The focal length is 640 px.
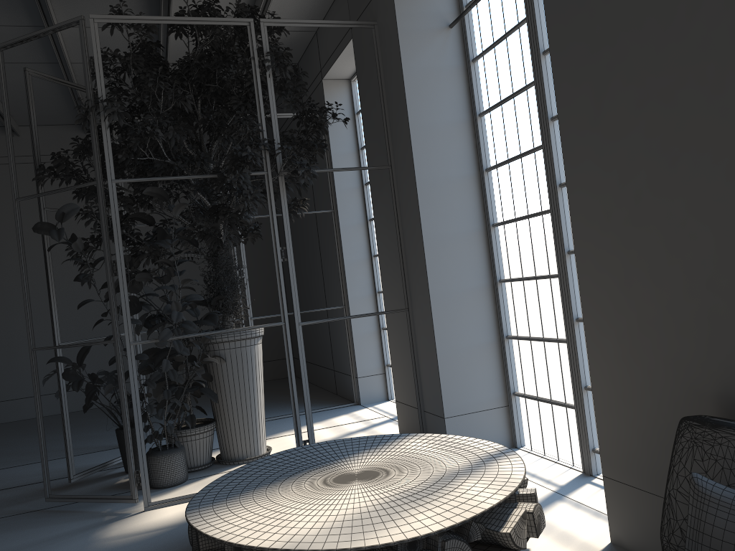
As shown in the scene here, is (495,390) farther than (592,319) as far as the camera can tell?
Yes

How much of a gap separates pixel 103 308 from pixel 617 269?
864 cm

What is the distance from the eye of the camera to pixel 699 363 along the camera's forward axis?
7.84ft

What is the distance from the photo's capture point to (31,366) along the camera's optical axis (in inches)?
182

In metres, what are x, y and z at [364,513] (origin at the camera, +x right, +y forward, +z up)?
(-0.01, 2.71, -1.01)

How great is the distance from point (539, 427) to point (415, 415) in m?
1.06

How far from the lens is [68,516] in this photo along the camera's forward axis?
14.4 ft

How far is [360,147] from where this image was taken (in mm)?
7390

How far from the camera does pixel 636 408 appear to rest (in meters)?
2.73

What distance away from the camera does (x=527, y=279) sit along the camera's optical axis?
4405 mm

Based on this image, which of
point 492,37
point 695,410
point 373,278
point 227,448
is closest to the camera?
point 695,410

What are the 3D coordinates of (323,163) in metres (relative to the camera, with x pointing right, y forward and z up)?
(-0.53, 7.65, 1.34)

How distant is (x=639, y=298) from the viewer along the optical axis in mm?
2645

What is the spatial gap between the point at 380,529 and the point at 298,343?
2.29 meters

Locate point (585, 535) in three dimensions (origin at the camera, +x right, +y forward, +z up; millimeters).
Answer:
(1060, 3097, -1266)

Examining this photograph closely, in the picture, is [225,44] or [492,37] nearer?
[492,37]

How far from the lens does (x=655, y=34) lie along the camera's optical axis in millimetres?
2421

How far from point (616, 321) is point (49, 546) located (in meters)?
3.49

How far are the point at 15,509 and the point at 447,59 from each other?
4.65 m

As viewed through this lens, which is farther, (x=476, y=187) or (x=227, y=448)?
(x=227, y=448)

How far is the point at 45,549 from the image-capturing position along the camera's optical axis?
3798 millimetres

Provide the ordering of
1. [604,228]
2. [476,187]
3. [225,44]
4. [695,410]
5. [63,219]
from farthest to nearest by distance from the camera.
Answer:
[225,44], [476,187], [63,219], [604,228], [695,410]

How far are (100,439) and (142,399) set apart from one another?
6.93 ft
